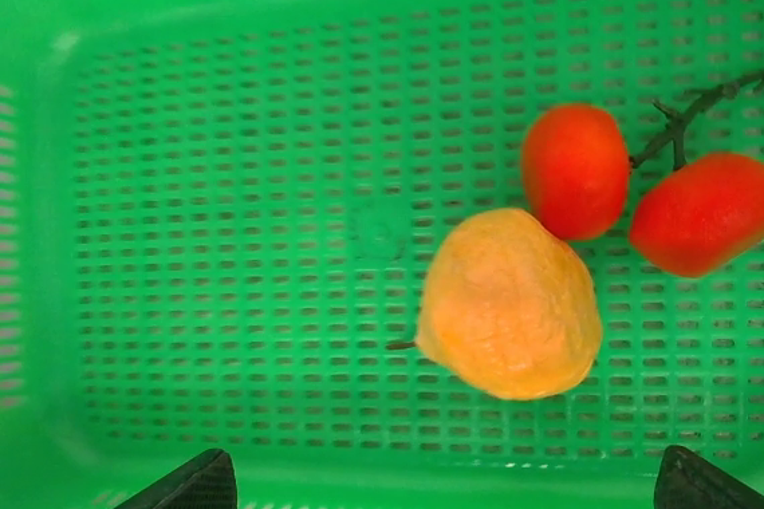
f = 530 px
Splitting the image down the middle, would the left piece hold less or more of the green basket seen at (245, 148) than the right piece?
more
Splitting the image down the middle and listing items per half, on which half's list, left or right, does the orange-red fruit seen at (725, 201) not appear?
left
